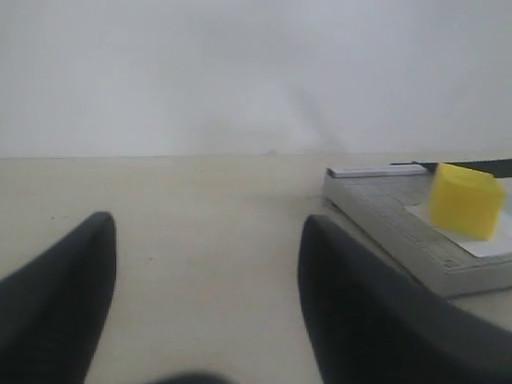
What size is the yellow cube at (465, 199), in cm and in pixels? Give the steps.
Real span ≈ 7.8 cm
Edges: (457, 231), (474, 170)
Apparent span = √((474 − 457)² + (231 − 170)²) = 63 px
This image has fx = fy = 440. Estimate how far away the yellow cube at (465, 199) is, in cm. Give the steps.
Depth = focal length × real span / apparent span = 440 × 7.8 / 63 = 54.5 cm
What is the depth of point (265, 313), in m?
0.421
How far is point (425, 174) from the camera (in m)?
0.664
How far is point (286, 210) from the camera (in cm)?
60.2
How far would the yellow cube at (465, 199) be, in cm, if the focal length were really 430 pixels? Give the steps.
Depth = focal length × real span / apparent span = 430 × 7.8 / 63 = 53.2 cm
